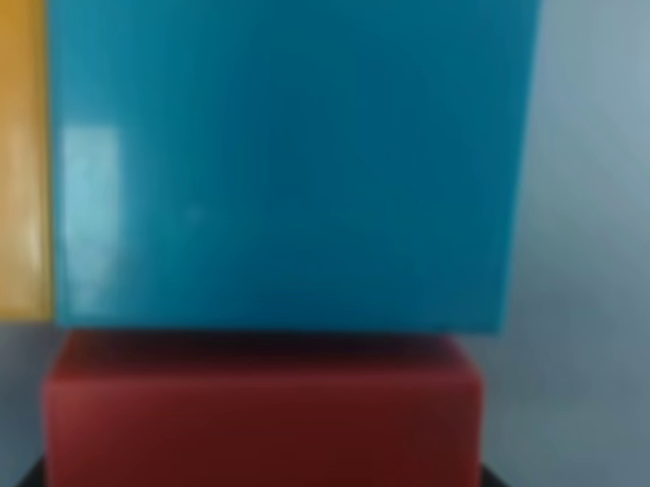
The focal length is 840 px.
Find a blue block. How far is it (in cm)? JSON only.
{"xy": [289, 98], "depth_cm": 7.8}
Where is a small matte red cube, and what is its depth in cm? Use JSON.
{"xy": [213, 458], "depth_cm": 8.5}
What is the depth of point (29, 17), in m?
0.080
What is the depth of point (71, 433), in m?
0.083
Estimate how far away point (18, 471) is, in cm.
10.2
